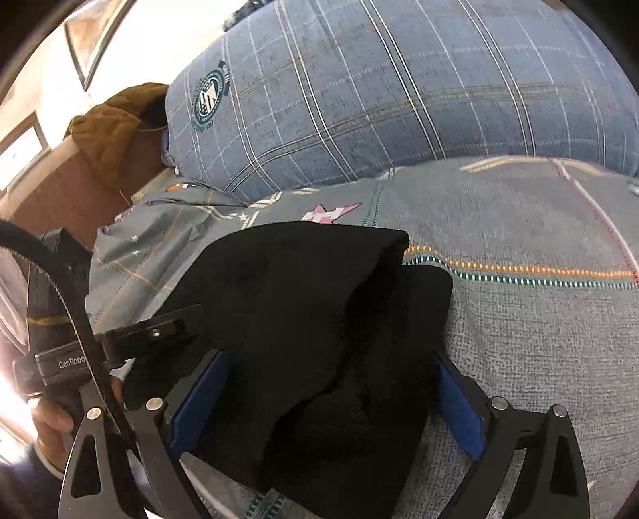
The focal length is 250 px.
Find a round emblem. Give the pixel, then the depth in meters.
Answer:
(209,100), 0.397 meters

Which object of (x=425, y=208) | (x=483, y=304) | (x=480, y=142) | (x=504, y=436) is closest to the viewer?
(x=504, y=436)

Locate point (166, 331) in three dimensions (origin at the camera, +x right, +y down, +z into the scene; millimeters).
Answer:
(-89, 29, 121)

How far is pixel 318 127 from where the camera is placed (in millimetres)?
347

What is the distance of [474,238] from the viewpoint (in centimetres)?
15.1

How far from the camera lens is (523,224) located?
13.8 centimetres

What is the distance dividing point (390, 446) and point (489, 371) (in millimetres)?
58

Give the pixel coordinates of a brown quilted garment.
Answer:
[116, 124]

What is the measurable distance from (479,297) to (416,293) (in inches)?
1.66

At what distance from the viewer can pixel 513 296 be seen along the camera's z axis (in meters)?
0.108

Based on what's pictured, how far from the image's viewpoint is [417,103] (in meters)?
0.265

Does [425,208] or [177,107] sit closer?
[425,208]

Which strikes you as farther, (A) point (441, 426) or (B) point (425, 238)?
(B) point (425, 238)

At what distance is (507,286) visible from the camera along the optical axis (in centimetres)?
11.4

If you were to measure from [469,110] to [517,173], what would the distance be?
0.132 metres

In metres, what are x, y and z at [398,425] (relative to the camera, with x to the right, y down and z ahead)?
(0.031, 0.057, 0.082)

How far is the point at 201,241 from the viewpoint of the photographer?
1.469 ft

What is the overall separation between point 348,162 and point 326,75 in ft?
0.526

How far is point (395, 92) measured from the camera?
268 millimetres
